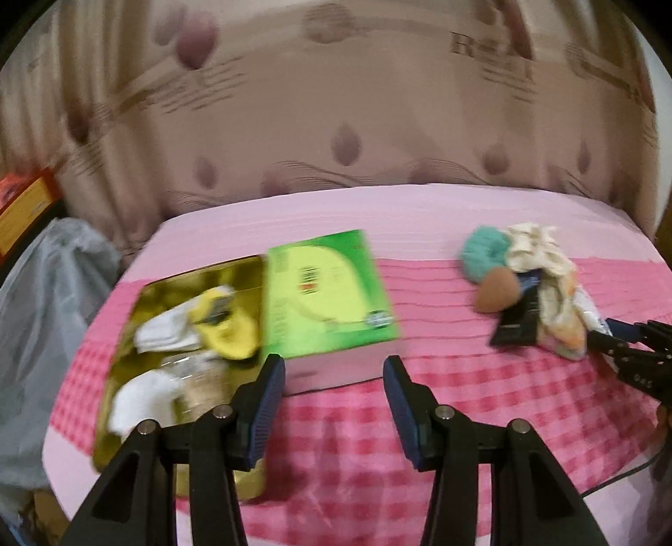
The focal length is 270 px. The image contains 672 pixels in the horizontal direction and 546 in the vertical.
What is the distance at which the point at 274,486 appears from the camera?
0.144 metres

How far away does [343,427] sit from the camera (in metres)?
0.176

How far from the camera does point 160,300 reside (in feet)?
0.922

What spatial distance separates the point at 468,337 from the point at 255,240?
1.027 ft

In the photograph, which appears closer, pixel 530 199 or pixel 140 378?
pixel 140 378

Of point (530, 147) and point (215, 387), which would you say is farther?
point (530, 147)

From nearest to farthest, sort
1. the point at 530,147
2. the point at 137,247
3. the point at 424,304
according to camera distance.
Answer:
the point at 424,304 < the point at 530,147 < the point at 137,247

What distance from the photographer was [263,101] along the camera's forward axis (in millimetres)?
372

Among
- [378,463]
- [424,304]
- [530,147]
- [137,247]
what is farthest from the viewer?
[137,247]

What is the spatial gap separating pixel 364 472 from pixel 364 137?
46.1cm

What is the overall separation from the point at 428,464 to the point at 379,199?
1.350 ft

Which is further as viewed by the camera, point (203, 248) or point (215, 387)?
point (203, 248)

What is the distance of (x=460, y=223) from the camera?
1.161 feet

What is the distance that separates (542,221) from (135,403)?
58.5cm

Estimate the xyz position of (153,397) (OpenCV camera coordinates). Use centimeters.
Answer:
(-15.6, 10.4, 16.9)

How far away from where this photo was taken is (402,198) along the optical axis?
42.4 cm

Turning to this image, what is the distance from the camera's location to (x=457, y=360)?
0.205 meters

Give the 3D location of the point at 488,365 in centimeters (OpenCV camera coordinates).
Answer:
(13.5, 7.9, 19.5)

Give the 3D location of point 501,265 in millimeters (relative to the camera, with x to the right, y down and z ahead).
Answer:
(180, -11, 249)

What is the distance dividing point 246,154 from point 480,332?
18.44 inches

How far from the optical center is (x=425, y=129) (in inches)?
15.29

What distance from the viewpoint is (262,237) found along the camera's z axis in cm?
38.8

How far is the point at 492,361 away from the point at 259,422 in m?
0.208
